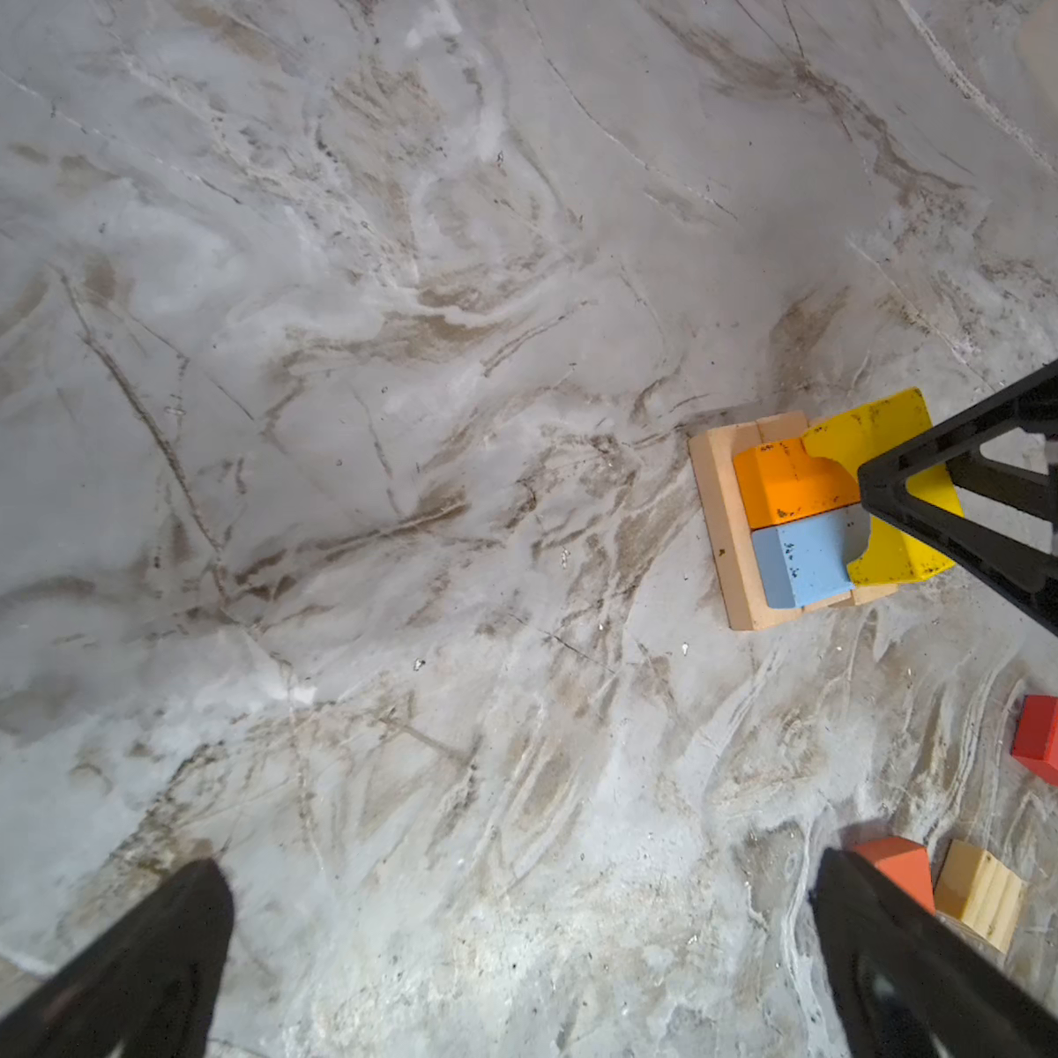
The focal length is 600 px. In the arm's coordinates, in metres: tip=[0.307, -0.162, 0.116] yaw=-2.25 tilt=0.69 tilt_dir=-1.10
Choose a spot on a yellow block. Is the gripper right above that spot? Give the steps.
Yellow block: at (979, 890)
Where the gripper would land: (415, 774)
Error right in the picture: about 0.232 m
Error up in the picture: about -0.055 m
Picture right, in the arm's axes = (cos(yaw), sin(yaw)) = (cos(-2.25), sin(-2.25)) = (-0.628, -0.778)
Picture up, in the arm's axes = (-sin(yaw), cos(yaw)) = (0.778, -0.628)
Move = error right * picture right + error up * picture up = 0.232 * (-0.628, -0.778) + (-0.055) * (0.778, -0.628) = (-0.188, -0.146) m
Goal = tip + move = (0.307, -0.162) + (-0.188, -0.146) = (0.119, -0.308) m
Length of the move = sqrt((-0.188)^2 + (-0.146)^2) = 0.238 m
Lined up (within 0.02 m)? 0.238 >= 0.02, so no
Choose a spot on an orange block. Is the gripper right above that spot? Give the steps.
Orange block: at (792, 482)
Where the gripper would land: (415, 774)
Error right in the picture: about 0.133 m
Error up in the picture: about 0.095 m
Picture right, in the arm's axes = (cos(yaw), sin(yaw)) = (cos(-2.25), sin(-2.25)) = (-0.628, -0.778)
Picture up, in the arm's axes = (-sin(yaw), cos(yaw)) = (0.778, -0.628)
Move = error right * picture right + error up * picture up = 0.133 * (-0.628, -0.778) + 0.095 * (0.778, -0.628) = (-0.010, -0.163) m
Goal = tip + move = (0.307, -0.162) + (-0.010, -0.163) = (0.297, -0.325) m
Length of the move = sqrt((-0.010)^2 + (-0.163)^2) = 0.163 m
Lined up (within 0.02 m)? 0.163 >= 0.02, so no
